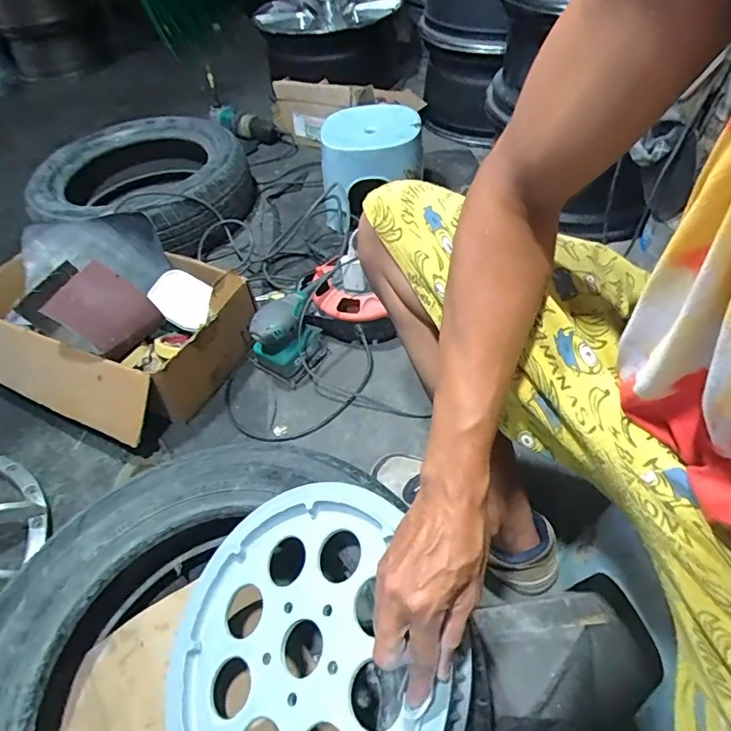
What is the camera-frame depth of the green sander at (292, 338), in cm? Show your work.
Opposite edges: (266, 302), (295, 386)
Actual size across the view ≈ 16.0 cm
Size in the image = √((295 - 266)² + (386 - 302)²) = 89 px
Focal length ≈ 490 px
Distance from the camera = focal length · actual size / size in the image = 490 · 16.0 / 89 = 88.1 cm
